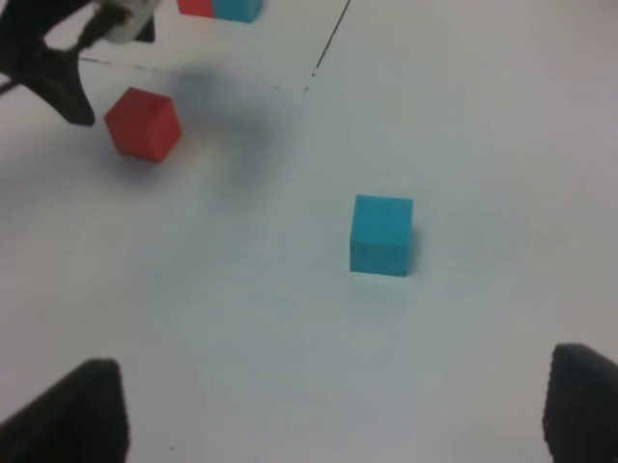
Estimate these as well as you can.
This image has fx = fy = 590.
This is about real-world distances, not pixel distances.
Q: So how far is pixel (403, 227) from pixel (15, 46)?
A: Roughly 27.2 cm in a straight line.
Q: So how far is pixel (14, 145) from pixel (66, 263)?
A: Roughly 15.2 cm in a straight line.
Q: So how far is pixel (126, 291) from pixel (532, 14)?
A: Roughly 49.2 cm in a straight line.
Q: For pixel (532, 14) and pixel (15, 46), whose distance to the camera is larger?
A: Farther: pixel (532, 14)
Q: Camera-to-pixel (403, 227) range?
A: It's about 39.7 cm away.
